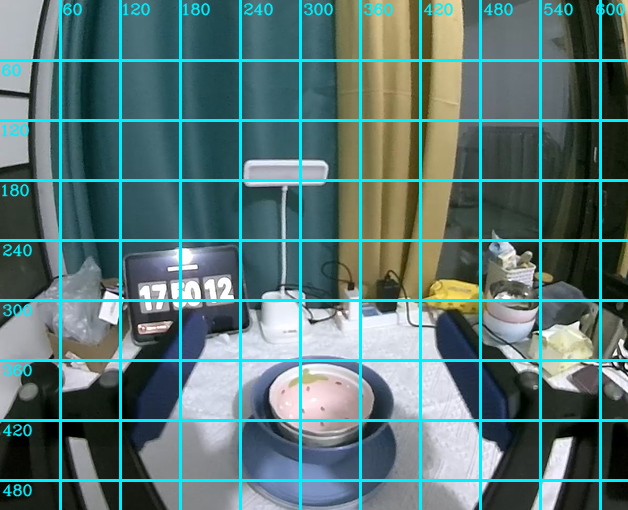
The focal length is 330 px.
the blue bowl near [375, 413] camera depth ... 33cm
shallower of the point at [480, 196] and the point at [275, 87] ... The point at [275, 87]
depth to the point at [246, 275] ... 69cm
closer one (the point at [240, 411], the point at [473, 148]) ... The point at [240, 411]
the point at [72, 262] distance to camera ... 54cm
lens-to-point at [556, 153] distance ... 106cm
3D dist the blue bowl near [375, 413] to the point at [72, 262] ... 63cm
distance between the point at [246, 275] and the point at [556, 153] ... 134cm
